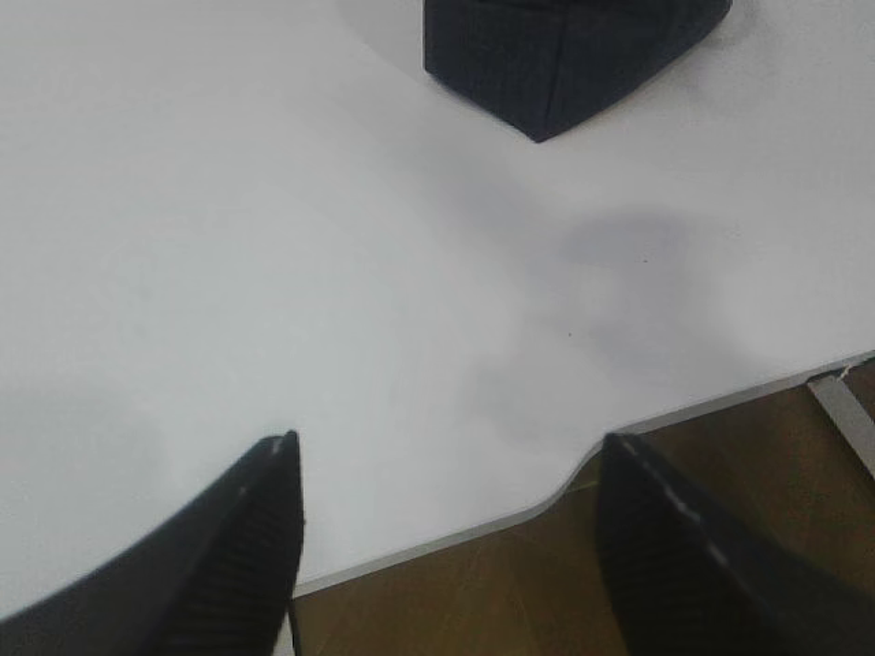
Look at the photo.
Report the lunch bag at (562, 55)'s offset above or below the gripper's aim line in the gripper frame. Move the gripper 2.6 in up.
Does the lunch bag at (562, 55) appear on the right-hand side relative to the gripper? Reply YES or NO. YES
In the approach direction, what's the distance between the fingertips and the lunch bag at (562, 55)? 14.2 in or so.
